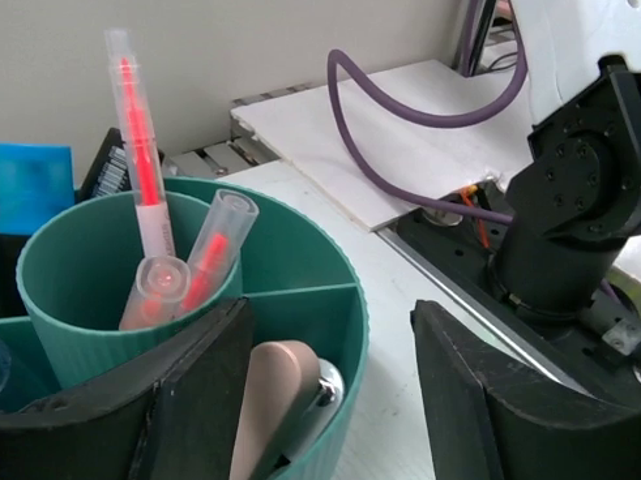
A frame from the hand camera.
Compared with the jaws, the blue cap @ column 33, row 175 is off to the left.
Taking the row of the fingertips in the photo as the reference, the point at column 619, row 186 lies above it.
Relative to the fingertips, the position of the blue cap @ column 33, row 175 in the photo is higher.
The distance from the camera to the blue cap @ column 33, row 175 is 177 millimeters.
